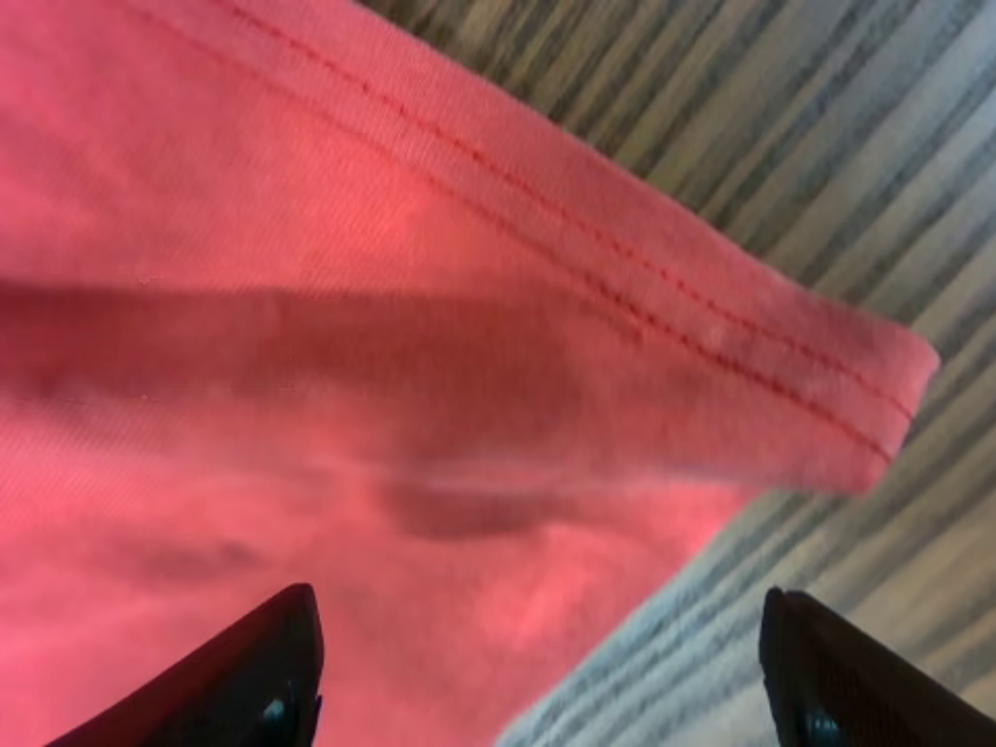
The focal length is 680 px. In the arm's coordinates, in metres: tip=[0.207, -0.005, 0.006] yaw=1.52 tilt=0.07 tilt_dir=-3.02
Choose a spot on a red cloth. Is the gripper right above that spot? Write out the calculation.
Red cloth: pixel (328, 343)
Where the gripper would land: (556, 541)
Error right in the picture ≈ -0.034 m
Error up in the picture ≈ 0.035 m
Picture right, in the arm's axes = (cos(yaw), sin(yaw)) = (cos(1.52), sin(1.52)) = (0.051, 0.999)
Picture up, in the arm's axes = (-sin(yaw), cos(yaw)) = (-0.999, 0.051)
Move = error right · picture right + error up · picture up = -0.034 · (0.051, 0.999) + 0.035 · (-0.999, 0.051) = (-0.037, -0.032) m
New position = tip + move = (0.207, -0.005) + (-0.037, -0.032) = (0.170, -0.037) m
Length of the move = √((-0.037)² + (-0.032)²) = 0.049 m
Lined up (within 0.02 m)? 0.049 ≥ 0.02, so no
